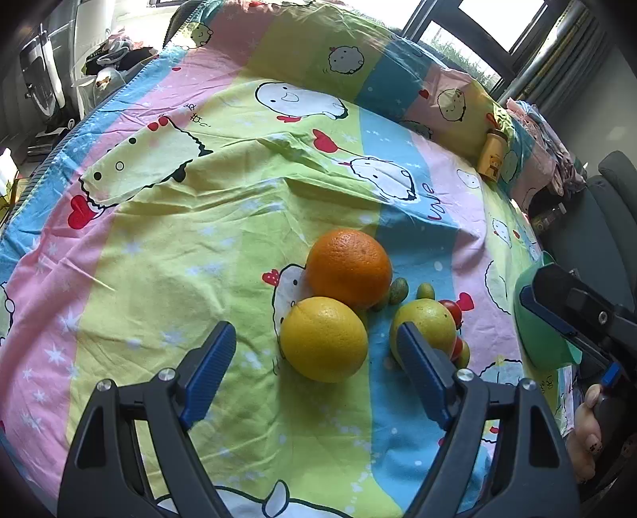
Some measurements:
**I'm wondering how far pixel (486, 356) is from pixel (270, 150). Answer in mm.**
321 mm or so.

**What distance is pixel (166, 136) from the camera at? Answer in mm.**
The depth is 206 mm.

**How much distance separates the camera from pixel (356, 398)? Answer in mm.**
Estimated at 157 mm.

**Identify whichever of pixel (240, 426) and pixel (486, 356) lies farther from the camera.**
Pixel (486, 356) is the more distant one.

